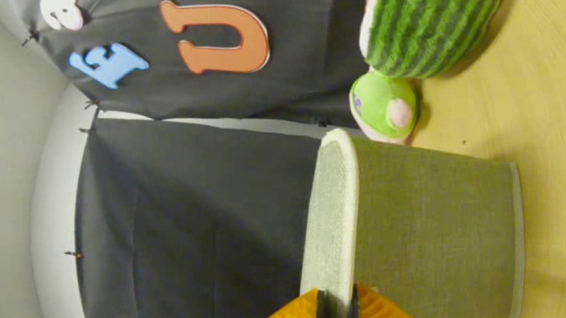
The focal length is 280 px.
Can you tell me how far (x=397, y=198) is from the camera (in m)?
0.17

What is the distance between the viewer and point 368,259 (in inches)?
5.92

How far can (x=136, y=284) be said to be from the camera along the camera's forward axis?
3.113 feet

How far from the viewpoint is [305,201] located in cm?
98.3

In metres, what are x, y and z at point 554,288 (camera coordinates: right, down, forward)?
(0.189, 0.109, 0.106)

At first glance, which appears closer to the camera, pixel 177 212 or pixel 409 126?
pixel 409 126

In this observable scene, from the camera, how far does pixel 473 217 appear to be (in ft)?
0.54

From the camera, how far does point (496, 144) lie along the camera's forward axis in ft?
0.74

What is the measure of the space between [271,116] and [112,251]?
962mm

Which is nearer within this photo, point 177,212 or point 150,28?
point 150,28

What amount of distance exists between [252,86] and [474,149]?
0.72 m

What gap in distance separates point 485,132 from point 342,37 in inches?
18.62

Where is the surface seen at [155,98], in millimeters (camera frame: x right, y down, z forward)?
(-522, -278, 1025)

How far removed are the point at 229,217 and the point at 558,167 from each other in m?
0.99

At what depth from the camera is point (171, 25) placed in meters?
0.65

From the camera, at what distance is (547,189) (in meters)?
0.15

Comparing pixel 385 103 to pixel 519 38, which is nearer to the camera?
pixel 519 38
